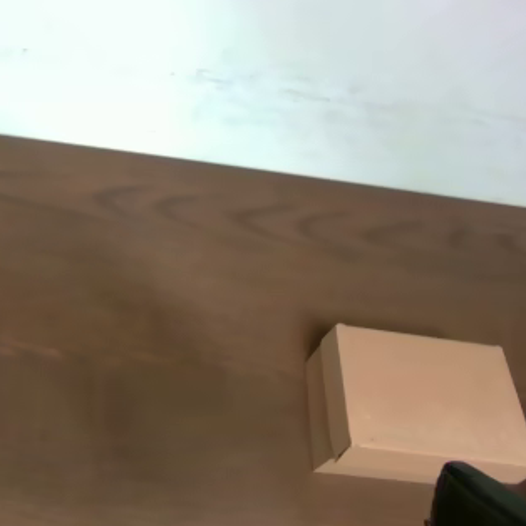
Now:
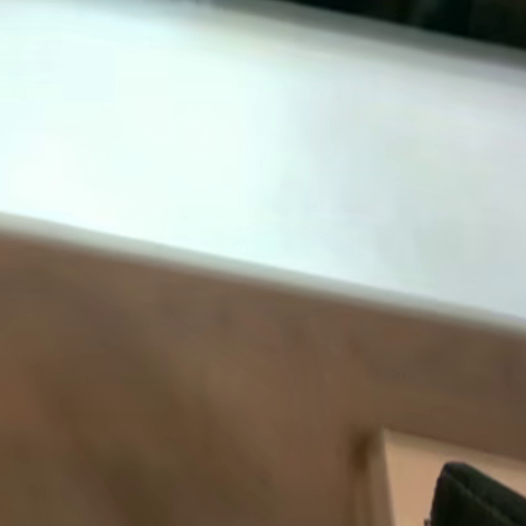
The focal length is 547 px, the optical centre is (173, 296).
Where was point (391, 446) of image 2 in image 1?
[344, 341]
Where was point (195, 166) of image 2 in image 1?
[127, 36]
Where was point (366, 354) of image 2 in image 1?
[319, 238]
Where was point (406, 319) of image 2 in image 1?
[360, 199]
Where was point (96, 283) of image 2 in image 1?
[28, 179]
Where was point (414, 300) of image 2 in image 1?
[369, 179]
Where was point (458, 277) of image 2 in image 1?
[414, 151]
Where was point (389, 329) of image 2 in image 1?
[343, 210]
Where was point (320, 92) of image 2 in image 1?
out of view
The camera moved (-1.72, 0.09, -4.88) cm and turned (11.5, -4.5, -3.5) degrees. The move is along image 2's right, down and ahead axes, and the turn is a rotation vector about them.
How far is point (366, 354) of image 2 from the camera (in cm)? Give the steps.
Same point in image 1: (319, 238)
Lens distortion: small
Without the rotation = (319, 238) rotated by (-11.5, 4.5, 3.5) degrees = (366, 359)
Parallax in y = 359 − 354 = 5 px, too small to triangulate
Depth ≈ 81.7 cm
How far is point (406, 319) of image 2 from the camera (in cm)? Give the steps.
Same point in image 1: (360, 199)
Lens distortion: small
Without the rotation = (360, 199) rotated by (-11.5, 4.5, 3.5) degrees = (409, 322)
Parallax in x = 409 − 406 = 3 px, too small to triangulate
Depth ≈ 87.7 cm
